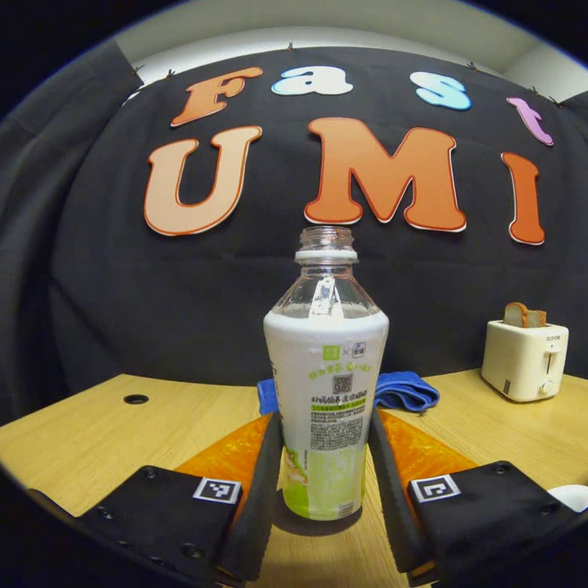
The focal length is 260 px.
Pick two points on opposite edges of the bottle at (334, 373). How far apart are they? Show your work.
True size ~ 4.4 cm
Endpoints: (273, 373), (378, 373)
Size in the image = 378 - 273 = 105 px
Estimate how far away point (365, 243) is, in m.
0.49
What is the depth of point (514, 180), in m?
0.50
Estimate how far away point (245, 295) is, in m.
0.50
